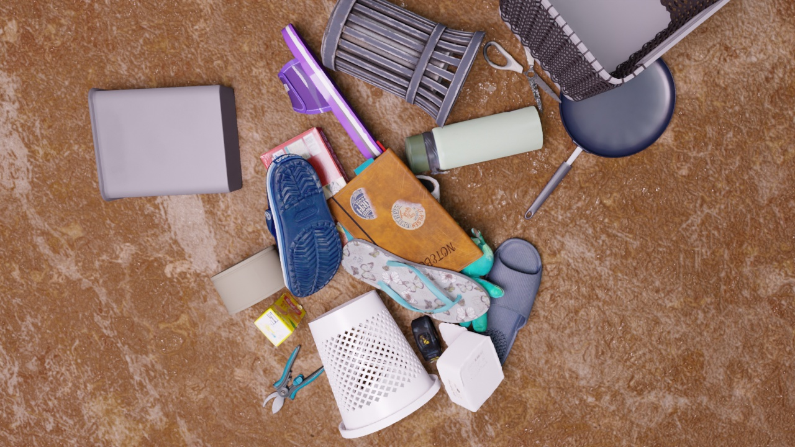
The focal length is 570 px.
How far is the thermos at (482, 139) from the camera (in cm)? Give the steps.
Edge pixels: (406, 156), (541, 125)
True size across the line of sight ≈ 24.0 cm
Size in pixels = √((541 - 406)² + (156 - 125)²) = 139 px
Distance from the camera = focal length × true size / size in pixels = 570 × 24.0 / 139 = 98.4 cm
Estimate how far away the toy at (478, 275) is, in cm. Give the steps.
Edge pixels: (479, 231), (479, 332)
True size across the line of sight ≈ 17.7 cm
Size in pixels = 332 - 231 = 101 px
Distance from the camera = focal length × true size / size in pixels = 570 × 17.7 / 101 = 99.9 cm
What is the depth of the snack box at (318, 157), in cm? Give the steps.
Edge pixels: (294, 136), (328, 198)
True size across the line of sight ≈ 12.6 cm
Size in pixels = √((328 - 294)² + (198 - 136)²) = 71 px
Distance from the camera = focal length × true size / size in pixels = 570 × 12.6 / 71 = 101.2 cm
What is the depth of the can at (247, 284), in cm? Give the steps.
Edge pixels: (220, 296), (280, 264)
True size across the line of sight ≈ 12.2 cm
Size in pixels = √((280 - 220)² + (296 - 264)²) = 68 px
Distance from the camera = focal length × true size / size in pixels = 570 × 12.2 / 68 = 102.3 cm
